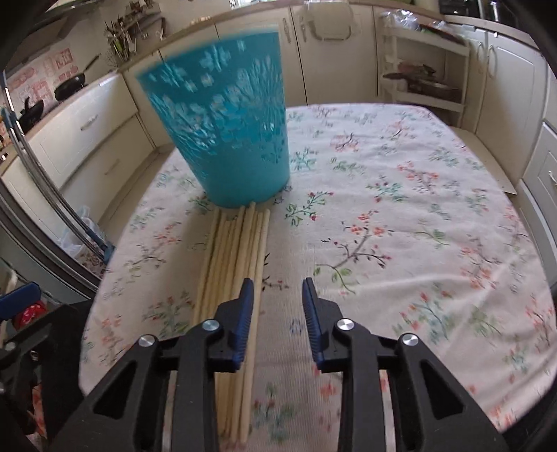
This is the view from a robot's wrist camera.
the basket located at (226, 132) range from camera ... 0.143 metres
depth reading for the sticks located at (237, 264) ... 0.171 metres
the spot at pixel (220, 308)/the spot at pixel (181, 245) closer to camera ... the spot at pixel (220, 308)
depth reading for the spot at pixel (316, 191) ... 0.212 metres
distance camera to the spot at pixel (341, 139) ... 0.265 metres
